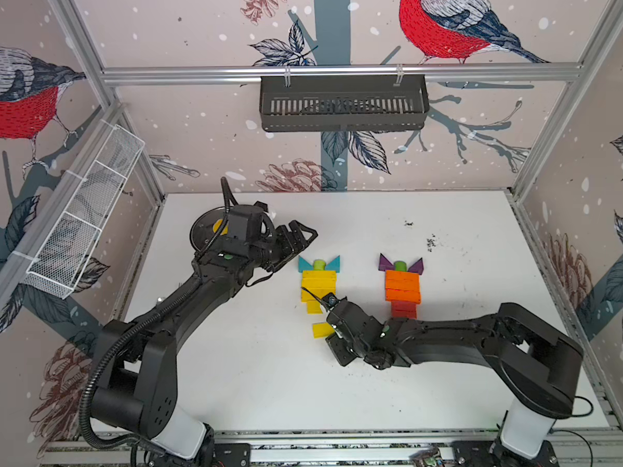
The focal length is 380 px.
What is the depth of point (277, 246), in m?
0.773
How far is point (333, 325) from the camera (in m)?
0.717
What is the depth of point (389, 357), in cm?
65.5
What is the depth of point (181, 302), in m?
0.531
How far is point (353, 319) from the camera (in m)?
0.704
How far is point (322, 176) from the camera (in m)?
1.230
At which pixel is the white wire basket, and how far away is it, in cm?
(73, 237), 84.3 cm
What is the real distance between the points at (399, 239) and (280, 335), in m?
0.446
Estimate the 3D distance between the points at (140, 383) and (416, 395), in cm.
61.6
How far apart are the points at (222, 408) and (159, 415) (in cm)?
40.7
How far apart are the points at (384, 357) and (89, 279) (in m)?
0.738
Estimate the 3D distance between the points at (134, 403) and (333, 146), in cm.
87.5
